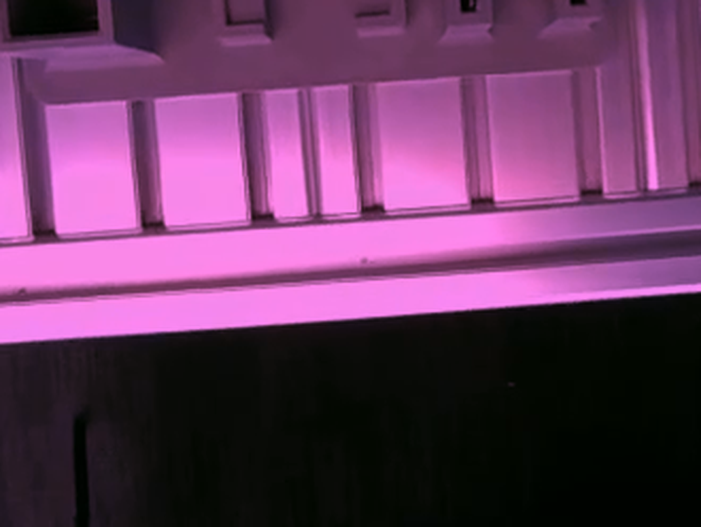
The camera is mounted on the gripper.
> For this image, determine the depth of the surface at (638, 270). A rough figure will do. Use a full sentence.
The surface at (638, 270) appears at a camera distance of 12 inches.
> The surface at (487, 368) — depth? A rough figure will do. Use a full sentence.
In camera coordinates, the surface at (487, 368) has a depth of 45 inches.
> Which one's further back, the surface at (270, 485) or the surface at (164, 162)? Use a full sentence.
When the surface at (270, 485) and the surface at (164, 162) are compared by camera distance, the farther is the surface at (270, 485).
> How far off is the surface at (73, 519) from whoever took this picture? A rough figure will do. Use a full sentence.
Relative to the camera, the surface at (73, 519) sits at a depth of 49 inches.
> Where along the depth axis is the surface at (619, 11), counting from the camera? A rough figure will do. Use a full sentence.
Along the camera's viewing axis, the surface at (619, 11) is 11 inches out.
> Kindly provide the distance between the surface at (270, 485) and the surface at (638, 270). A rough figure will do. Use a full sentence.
The surface at (270, 485) and the surface at (638, 270) are 38 inches apart.
